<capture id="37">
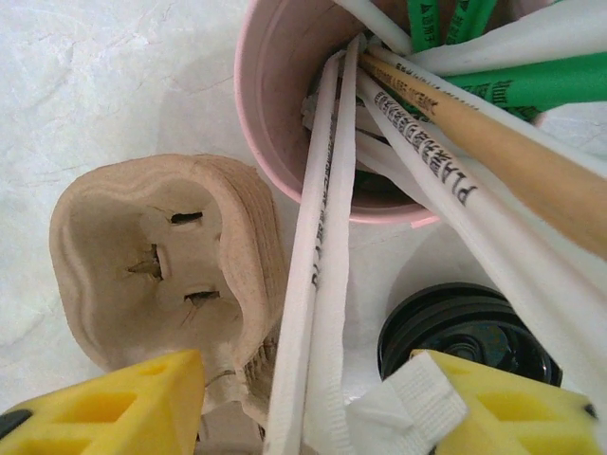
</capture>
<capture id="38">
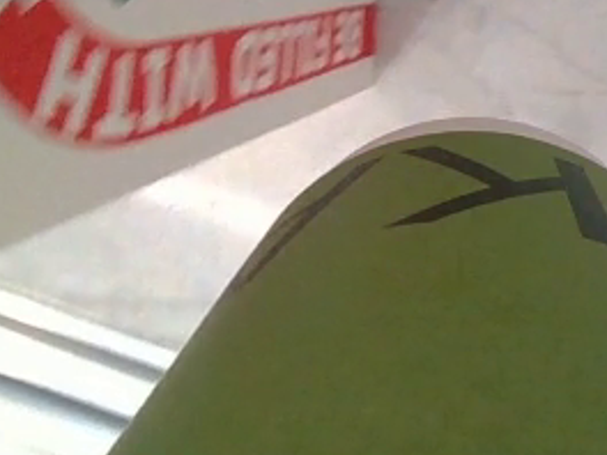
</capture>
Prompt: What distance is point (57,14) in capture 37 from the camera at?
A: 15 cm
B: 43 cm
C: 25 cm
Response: C

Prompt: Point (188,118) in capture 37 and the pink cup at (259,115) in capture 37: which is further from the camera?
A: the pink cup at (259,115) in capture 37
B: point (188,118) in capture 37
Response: B

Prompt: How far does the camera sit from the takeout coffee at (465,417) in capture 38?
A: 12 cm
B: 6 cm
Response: B

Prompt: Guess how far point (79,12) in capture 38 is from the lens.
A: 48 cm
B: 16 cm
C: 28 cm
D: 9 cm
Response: B

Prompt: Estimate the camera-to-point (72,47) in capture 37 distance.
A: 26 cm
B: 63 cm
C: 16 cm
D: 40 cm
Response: A

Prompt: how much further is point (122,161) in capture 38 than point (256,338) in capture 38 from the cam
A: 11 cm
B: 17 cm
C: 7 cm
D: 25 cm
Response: A

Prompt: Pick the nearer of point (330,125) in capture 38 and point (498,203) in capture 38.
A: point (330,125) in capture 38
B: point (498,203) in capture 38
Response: B

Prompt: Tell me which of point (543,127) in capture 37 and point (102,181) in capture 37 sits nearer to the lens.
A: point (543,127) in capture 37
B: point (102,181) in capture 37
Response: B

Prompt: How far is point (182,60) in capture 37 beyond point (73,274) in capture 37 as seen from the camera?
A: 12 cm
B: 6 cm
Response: B

